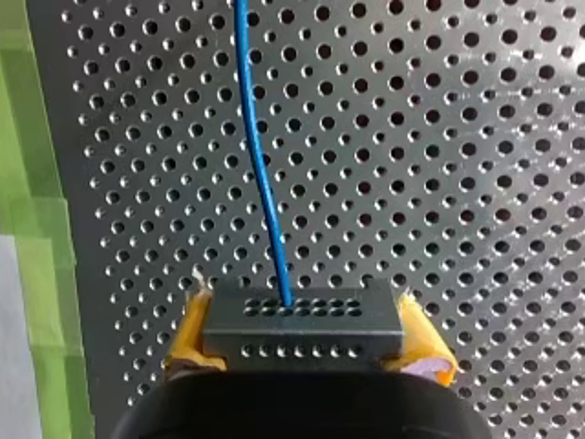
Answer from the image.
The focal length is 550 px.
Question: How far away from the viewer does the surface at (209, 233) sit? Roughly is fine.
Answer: 35 cm

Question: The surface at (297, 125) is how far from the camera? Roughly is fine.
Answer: 33 cm

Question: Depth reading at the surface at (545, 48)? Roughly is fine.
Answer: 30 cm

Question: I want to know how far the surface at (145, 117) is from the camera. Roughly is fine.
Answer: 34 cm

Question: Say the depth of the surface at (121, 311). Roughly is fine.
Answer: 38 cm

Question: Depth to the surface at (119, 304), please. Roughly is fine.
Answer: 37 cm

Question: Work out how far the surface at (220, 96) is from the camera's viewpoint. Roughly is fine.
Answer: 33 cm

